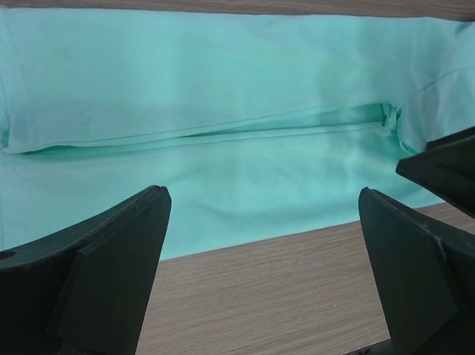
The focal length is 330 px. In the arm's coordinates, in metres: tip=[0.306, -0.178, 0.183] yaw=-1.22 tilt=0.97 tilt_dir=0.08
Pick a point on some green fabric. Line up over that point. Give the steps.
Green fabric: at (265, 118)
Going straight down, the gripper lands at: (199, 181)
Offset right in the image ≈ 0.063 m
Offset up in the image ≈ 0.060 m
Image right, in the arm's axes = (cos(yaw), sin(yaw)) = (cos(-1.22), sin(-1.22)) = (0.344, -0.939)
Image up, in the arm's axes = (-sin(yaw), cos(yaw)) = (0.939, 0.344)
Move = offset right · image right + offset up · image up = 0.063 · (0.344, -0.939) + 0.060 · (0.939, 0.344) = (0.078, -0.039) m
New position = tip + move = (0.306, -0.178) + (0.078, -0.039) = (0.384, -0.217) m
Length of the move = √(0.078² + (-0.039)²) = 0.087 m
Lined up before the move (within 0.02 m)? 0.087 ≥ 0.02, so no
